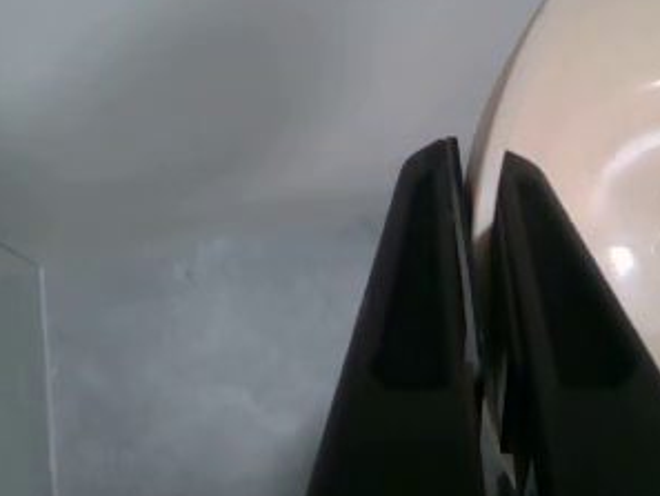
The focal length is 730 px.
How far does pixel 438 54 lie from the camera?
0.406 meters

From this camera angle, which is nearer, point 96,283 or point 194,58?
point 194,58

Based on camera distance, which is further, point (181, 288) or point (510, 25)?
point (181, 288)

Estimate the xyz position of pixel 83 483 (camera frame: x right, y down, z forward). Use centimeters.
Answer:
(-23.3, 22.5, 74.3)

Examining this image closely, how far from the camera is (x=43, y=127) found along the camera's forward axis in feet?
1.413

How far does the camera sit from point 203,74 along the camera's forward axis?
0.392m

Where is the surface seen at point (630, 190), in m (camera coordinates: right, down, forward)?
(0.070, -0.013, 0.161)

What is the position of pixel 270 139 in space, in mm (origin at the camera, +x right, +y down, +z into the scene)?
(-39, -75, 498)

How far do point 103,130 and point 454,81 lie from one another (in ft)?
0.700

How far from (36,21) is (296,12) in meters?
0.113

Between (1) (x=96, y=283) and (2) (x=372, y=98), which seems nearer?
(2) (x=372, y=98)

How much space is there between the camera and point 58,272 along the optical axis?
2.481 feet

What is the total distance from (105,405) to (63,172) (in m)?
0.323

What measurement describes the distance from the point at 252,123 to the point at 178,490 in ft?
1.402

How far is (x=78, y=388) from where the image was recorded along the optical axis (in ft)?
2.467

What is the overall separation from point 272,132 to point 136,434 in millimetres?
395

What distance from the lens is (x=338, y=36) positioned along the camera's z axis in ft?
1.219

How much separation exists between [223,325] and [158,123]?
0.354 m

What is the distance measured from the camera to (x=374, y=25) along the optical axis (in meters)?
0.363

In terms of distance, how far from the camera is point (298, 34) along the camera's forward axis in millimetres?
365

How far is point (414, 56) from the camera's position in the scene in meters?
0.405
